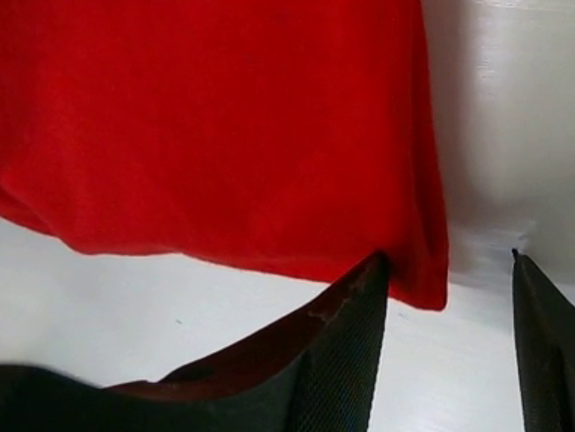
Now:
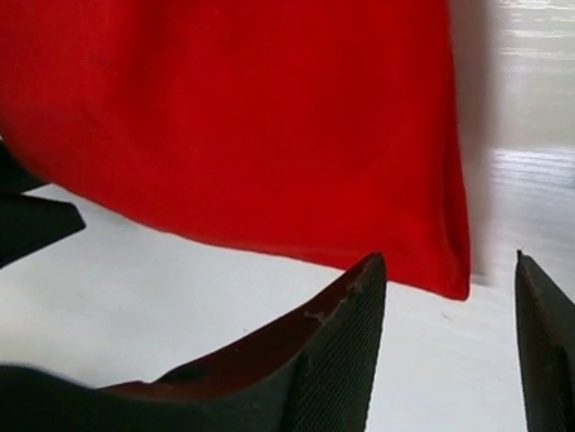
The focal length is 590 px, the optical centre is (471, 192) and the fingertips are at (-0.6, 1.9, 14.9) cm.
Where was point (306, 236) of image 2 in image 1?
[238, 240]
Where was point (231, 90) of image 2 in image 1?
[116, 54]
